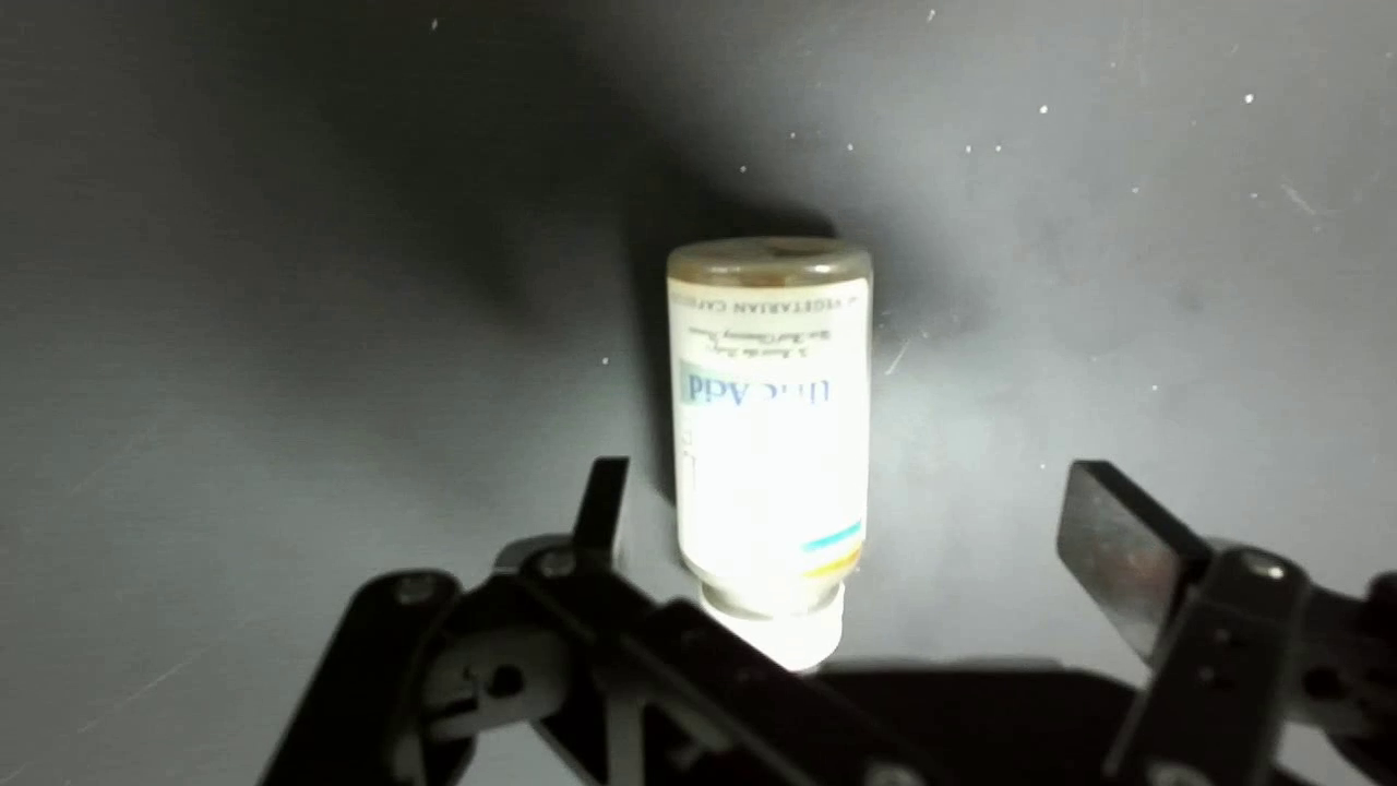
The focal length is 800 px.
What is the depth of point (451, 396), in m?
0.228
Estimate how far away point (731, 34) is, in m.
0.205
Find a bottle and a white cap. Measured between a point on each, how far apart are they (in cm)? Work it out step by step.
Bottle: pixel (773, 425), depth ≈ 18.3 cm
White cap: pixel (803, 633), depth ≈ 20.8 cm
Offset across the image ≈ 5.6 cm
Depth offset = 20.8 - 18.3 = 2.5 cm
Straight-line distance = √(offset across the image² + depth offset²) = √(5.6² + 2.5²) = 6.1 cm
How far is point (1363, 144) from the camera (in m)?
0.226
